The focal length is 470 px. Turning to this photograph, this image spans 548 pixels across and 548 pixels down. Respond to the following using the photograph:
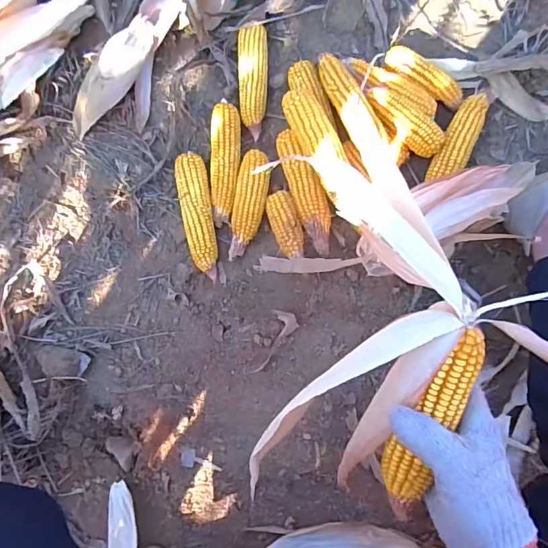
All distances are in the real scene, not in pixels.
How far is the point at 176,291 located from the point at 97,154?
260 mm

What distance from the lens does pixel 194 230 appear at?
69.2cm

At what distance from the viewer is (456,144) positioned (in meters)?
0.671

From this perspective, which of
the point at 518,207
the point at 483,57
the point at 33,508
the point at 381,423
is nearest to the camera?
the point at 381,423

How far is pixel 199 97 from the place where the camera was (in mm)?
753

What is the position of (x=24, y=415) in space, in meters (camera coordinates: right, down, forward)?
(-0.358, 0.203, 0.668)

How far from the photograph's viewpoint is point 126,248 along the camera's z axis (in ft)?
2.433

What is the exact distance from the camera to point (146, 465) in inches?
26.99

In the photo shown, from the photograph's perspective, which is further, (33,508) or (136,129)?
(136,129)

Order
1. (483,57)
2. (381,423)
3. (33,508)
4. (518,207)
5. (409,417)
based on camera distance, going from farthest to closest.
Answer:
1. (483,57)
2. (518,207)
3. (33,508)
4. (381,423)
5. (409,417)

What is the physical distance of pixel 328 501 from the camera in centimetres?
65.6

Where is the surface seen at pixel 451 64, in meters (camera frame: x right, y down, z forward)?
(0.274, -0.324, 0.718)

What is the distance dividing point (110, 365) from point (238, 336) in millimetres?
205

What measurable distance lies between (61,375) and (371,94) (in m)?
0.602

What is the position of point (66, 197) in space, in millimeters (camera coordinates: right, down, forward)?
(-336, -125, 756)

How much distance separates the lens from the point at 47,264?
745mm

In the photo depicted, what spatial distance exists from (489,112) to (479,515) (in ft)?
1.964

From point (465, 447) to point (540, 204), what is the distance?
0.418 meters

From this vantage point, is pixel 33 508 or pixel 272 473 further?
pixel 272 473

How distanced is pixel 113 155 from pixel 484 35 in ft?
2.037

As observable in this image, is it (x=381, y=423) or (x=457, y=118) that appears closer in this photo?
(x=381, y=423)

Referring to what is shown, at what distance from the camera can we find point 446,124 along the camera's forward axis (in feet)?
2.358

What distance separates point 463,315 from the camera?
0.341 metres
